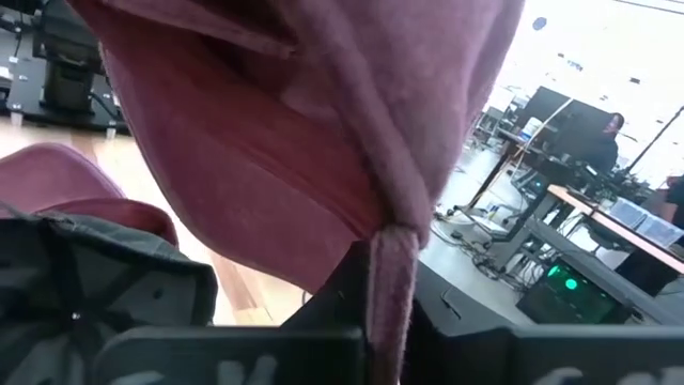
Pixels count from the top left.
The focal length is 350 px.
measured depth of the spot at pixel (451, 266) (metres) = 2.7
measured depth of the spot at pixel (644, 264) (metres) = 2.4
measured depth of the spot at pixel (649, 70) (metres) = 3.1
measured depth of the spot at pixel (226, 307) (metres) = 0.4
